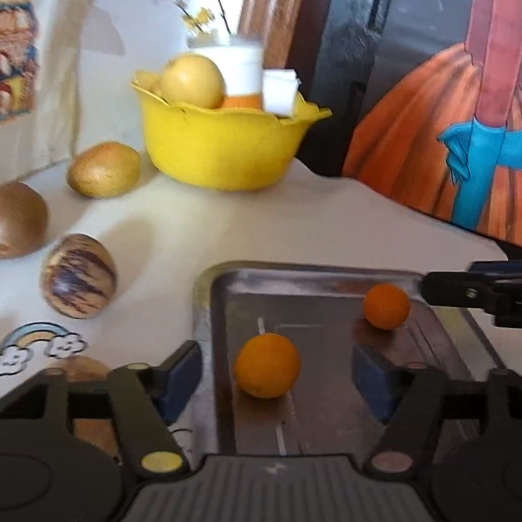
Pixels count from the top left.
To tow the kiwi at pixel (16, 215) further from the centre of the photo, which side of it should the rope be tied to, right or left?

Left

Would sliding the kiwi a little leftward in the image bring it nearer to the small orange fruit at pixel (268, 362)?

No

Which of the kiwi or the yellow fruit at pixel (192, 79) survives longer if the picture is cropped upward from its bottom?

The yellow fruit

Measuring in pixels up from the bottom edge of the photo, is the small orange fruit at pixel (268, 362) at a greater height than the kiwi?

No

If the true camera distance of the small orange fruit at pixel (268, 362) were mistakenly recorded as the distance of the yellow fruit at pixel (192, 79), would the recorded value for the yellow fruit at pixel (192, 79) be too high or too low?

Too low

